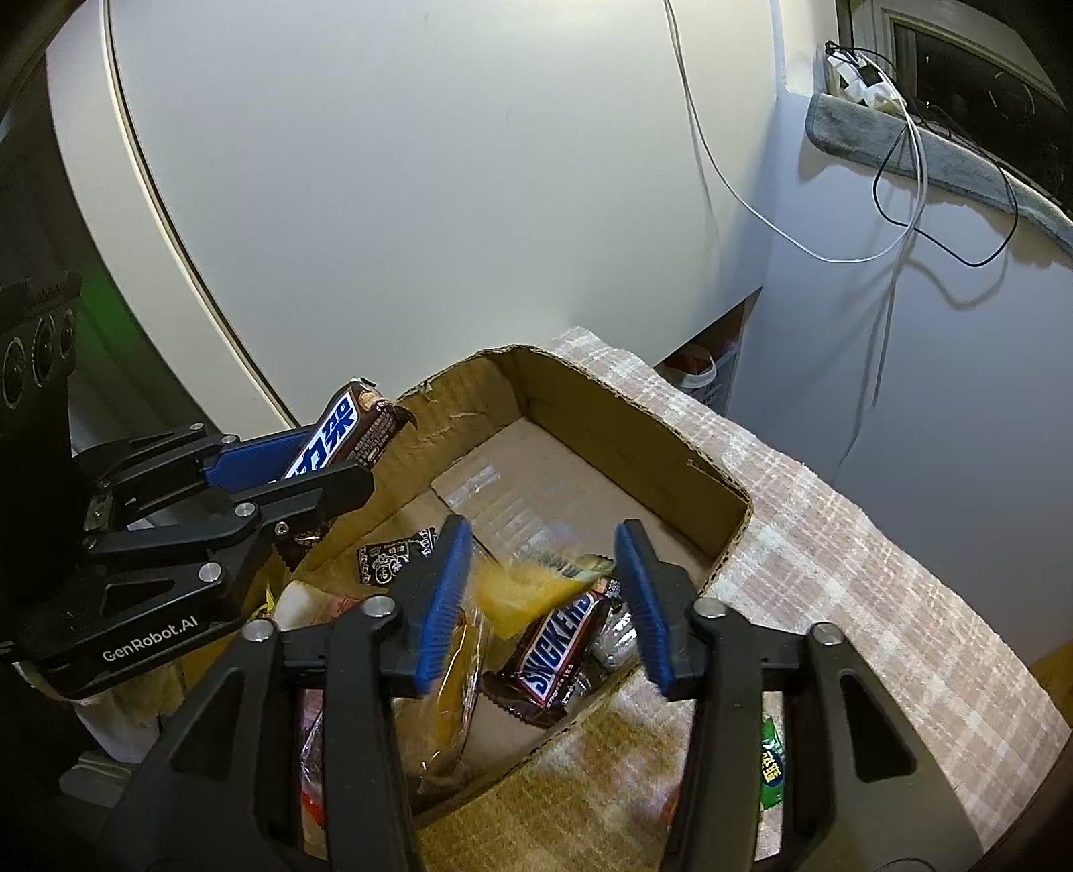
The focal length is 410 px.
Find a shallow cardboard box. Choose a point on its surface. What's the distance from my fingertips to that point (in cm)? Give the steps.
Where the fingertips would meet: pixel (542, 535), depth ≈ 12.9 cm
Shallow cardboard box: pixel (523, 446), depth ≈ 25.2 cm
Ahead = object depth - fingertip depth = 25.2 - 12.9 = 12.3 cm
Right of the fingertips ≈ -1.0 cm
Down from the fingertips ≈ -2.1 cm
Straight-line distance = sqrt(ahead^2 + right^2 + down^2) = sqrt(12.3^2 + (-1.0)^2 + (-2.1)^2) = 12.5 cm
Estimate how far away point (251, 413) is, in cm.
20.4
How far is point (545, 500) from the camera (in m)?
0.23
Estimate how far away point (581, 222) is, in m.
0.29
